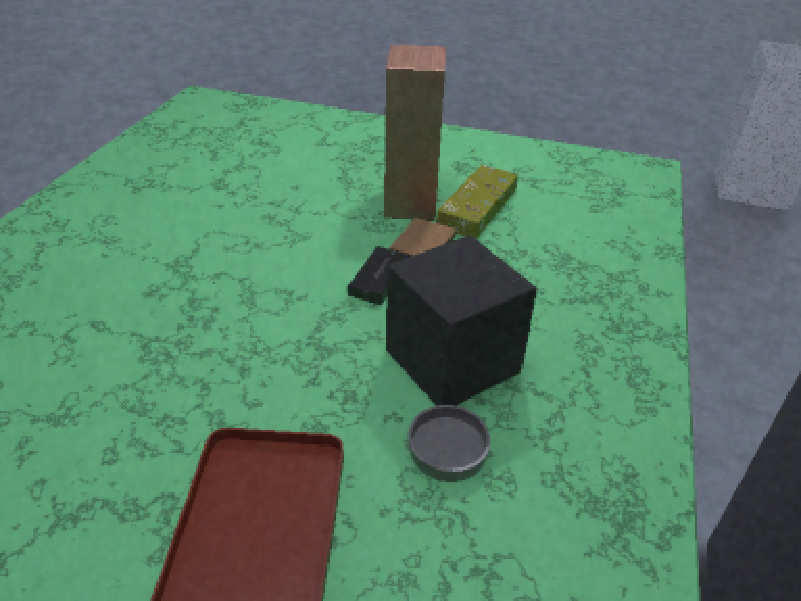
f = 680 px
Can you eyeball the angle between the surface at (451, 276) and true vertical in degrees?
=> 90 degrees
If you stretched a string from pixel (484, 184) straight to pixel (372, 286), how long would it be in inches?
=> 8.4 inches
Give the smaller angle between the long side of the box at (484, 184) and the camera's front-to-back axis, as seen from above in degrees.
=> 27 degrees
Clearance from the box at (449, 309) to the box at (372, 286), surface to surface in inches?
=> 2.0 inches
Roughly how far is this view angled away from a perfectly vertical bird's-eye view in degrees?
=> 50 degrees
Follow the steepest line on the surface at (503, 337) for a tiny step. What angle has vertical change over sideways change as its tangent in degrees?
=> 90 degrees
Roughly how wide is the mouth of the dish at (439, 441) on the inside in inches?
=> 2.2 inches
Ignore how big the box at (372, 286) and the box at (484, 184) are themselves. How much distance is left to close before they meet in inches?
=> 2.9 inches
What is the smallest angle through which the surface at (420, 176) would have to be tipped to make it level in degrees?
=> 90 degrees
